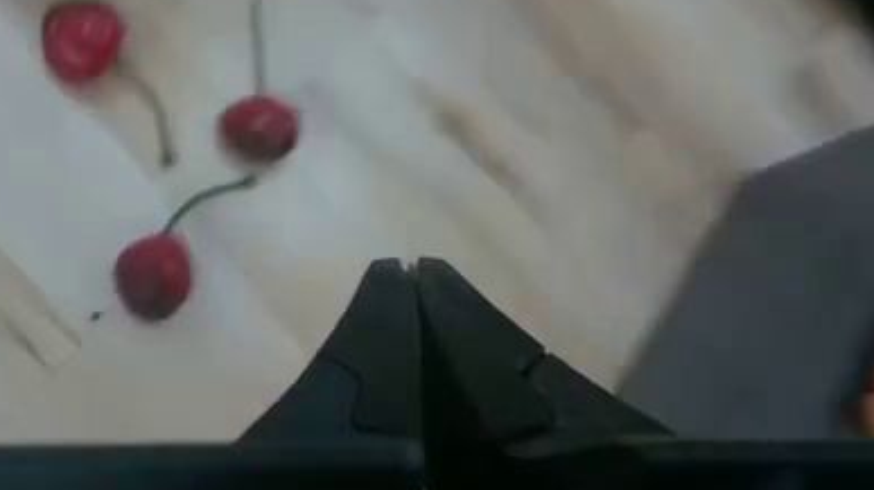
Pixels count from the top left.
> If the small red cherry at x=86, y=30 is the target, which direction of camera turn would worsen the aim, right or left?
Right.
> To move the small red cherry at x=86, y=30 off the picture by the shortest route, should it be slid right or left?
Left.
